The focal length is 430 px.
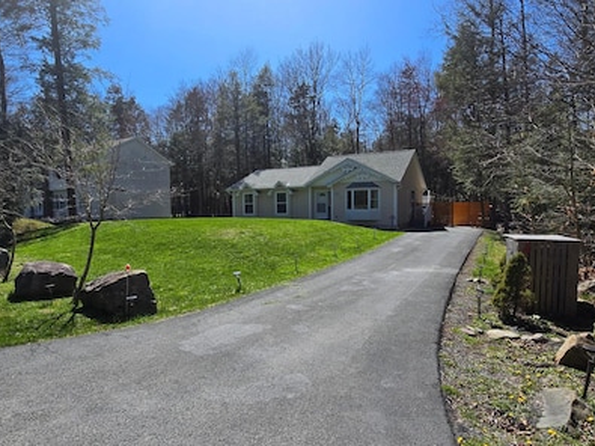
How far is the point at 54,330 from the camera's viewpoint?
6892 millimetres

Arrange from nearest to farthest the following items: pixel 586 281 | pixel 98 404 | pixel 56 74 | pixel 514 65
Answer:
pixel 98 404
pixel 514 65
pixel 586 281
pixel 56 74

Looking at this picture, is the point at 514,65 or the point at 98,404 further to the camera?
the point at 514,65

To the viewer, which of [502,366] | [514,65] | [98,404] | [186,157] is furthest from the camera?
[186,157]

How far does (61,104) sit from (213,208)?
20.2 metres

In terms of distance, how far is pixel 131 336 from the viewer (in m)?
6.39

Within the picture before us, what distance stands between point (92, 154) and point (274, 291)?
515 cm

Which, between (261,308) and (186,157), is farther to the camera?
(186,157)

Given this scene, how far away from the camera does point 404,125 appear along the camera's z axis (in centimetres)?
4028

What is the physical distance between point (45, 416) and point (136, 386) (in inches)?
35.1

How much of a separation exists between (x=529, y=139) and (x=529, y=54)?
6.32 metres

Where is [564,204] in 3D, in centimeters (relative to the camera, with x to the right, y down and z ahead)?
(773, -54, 1252)

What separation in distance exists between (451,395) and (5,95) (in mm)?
28976

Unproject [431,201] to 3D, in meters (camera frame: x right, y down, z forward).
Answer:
(10.05, -1.63, 32.25)

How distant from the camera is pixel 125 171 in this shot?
2757 centimetres

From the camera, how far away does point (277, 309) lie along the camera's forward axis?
7.88 meters

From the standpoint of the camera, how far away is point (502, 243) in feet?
60.9

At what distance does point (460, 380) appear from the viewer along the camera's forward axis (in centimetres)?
475

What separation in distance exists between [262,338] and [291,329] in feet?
1.92

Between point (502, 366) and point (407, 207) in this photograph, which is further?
point (407, 207)

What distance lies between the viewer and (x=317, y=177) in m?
27.8

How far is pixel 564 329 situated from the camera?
23.9ft

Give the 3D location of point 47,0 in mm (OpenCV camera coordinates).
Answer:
(-14526, -12879, 24397)
